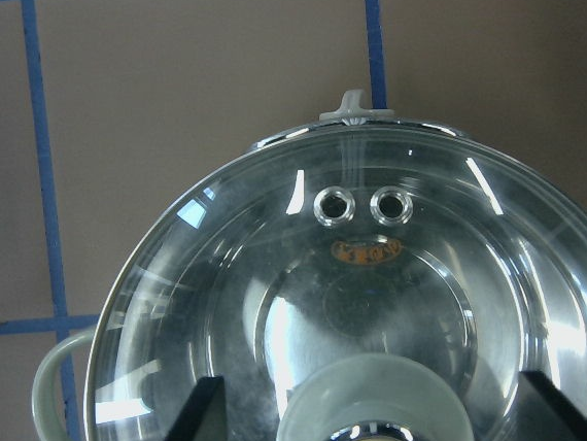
The forward offset of the pot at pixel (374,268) from the gripper's fingertips along the approach axis is 0.10 m.
For the fingers to line up with the pot, the hand should shift 0.01 m to the right.
